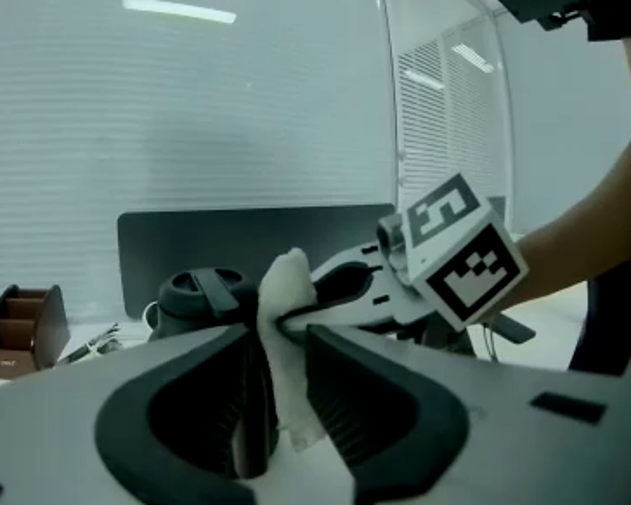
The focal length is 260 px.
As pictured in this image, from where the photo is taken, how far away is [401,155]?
0.857 m

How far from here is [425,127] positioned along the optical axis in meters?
0.910

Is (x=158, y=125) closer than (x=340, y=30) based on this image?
Yes

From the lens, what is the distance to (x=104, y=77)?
1.196 ft

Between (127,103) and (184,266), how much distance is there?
0.384m

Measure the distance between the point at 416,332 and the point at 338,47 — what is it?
2.663 feet

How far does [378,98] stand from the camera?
30.15 inches

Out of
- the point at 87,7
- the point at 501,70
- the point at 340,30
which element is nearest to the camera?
the point at 87,7

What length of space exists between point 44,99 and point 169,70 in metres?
0.288

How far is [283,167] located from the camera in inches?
25.27

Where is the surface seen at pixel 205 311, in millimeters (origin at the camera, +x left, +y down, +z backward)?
(84, 48, -194)

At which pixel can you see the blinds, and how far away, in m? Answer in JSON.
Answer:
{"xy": [196, 68], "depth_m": 0.466}

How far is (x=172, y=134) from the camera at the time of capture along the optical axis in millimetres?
480

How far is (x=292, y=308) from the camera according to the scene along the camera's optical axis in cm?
23.1

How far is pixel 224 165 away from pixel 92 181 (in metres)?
0.297

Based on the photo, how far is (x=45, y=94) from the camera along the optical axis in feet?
1.000

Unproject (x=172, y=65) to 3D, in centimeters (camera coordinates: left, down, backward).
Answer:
(31.7, -41.4, -43.5)

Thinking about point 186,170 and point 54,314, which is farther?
point 186,170
